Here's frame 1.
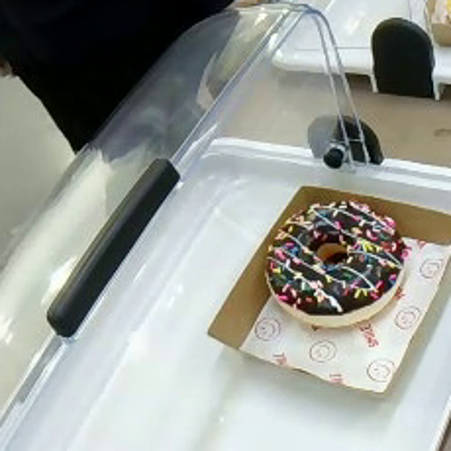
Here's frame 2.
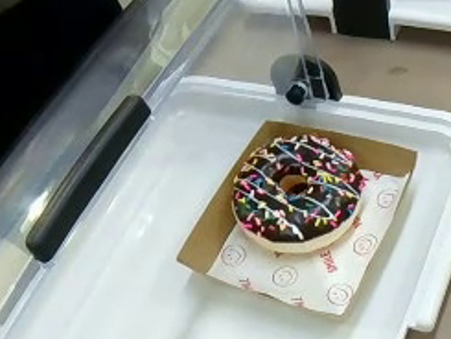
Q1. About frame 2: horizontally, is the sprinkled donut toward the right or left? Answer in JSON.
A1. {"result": "right"}

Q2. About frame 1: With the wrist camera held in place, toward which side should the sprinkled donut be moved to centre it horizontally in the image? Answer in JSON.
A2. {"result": "left"}

